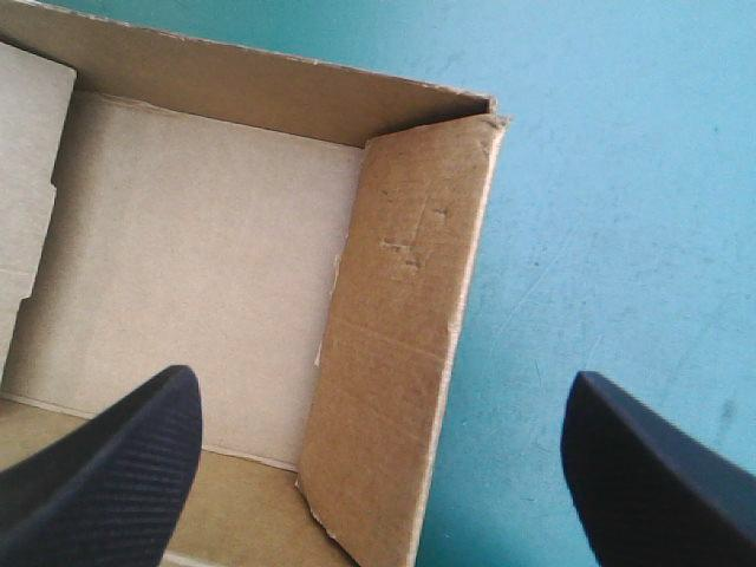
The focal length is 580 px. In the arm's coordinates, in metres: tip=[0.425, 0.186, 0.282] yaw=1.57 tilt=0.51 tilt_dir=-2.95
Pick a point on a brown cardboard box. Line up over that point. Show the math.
Brown cardboard box: at (219, 168)
Where the gripper would land: (406, 379)
Gap right in the image ≈ -0.109 m
Gap up in the image ≈ 0.107 m
Image right, in the arm's axes = (cos(yaw), sin(yaw)) = (cos(1.57), sin(1.57)) = (0.001, 1.000)
Image up, in the arm's axes = (-sin(yaw), cos(yaw)) = (-1.000, 0.001)
Move = gap right * image right + gap up * image up = -0.109 * (0.001, 1.000) + 0.107 * (-1.000, 0.001) = (-0.107, -0.109) m
New position = tip + move = (0.425, 0.186) + (-0.107, -0.109) = (0.318, 0.077) m
Distance to move = sqrt((-0.107)^2 + (-0.109)^2) = 0.153 m
Lined up already (within 0.02 m)? 0.153 >= 0.02, so no
